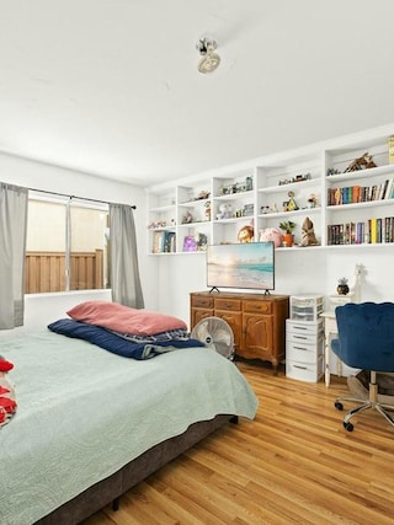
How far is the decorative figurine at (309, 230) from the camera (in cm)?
337.9
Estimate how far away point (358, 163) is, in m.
3.06
